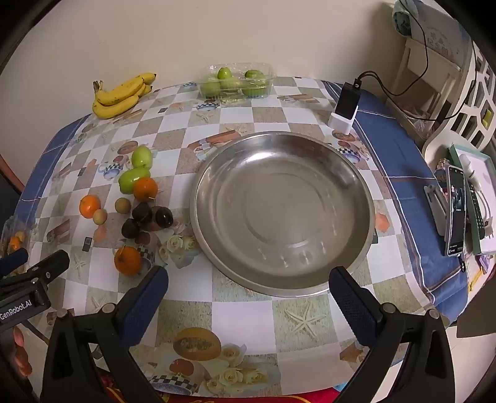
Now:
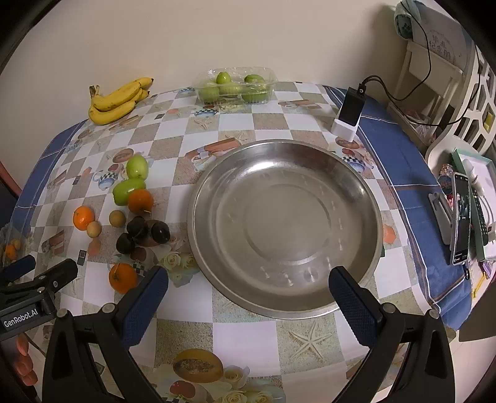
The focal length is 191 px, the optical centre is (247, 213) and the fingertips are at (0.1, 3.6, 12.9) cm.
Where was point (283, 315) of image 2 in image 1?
[278, 292]
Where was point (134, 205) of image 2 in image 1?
[139, 192]
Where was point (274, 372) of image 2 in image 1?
[270, 350]
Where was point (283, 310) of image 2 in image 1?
[278, 287]
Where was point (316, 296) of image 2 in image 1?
[311, 277]
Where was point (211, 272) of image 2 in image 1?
[212, 253]
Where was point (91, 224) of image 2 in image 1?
[97, 212]
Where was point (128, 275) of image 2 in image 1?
[133, 256]
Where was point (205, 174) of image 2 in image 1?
[206, 163]
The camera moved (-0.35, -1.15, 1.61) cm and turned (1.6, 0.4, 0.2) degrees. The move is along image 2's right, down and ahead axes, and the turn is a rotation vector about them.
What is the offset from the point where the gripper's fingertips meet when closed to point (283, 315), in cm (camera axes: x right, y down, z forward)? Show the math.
Match in image 1: (278, 292)
Lens distortion: too large to triangulate
Estimated depth ≈ 15.2 cm
Right of the camera ≈ 3.3 cm
Down from the camera ≈ 9.2 cm
Offset = (right, down, depth) - fingertips = (3.3, 9.2, 15.2) - (0.1, 3.6, 12.9) = (3.2, 5.6, 2.3) cm
Between the fingers? no
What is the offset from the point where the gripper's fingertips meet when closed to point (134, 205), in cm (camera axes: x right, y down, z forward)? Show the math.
Match in image 1: (139, 192)
Lens distortion: too large to triangulate
Estimated depth ≈ 22.3 cm
Right of the camera ≈ -15.1 cm
Down from the camera ≈ -1.1 cm
Offset = (right, down, depth) - fingertips = (-15.1, -1.1, 22.3) - (0.1, 3.6, 12.9) = (-15.2, -4.7, 9.4) cm
Between the fingers? no
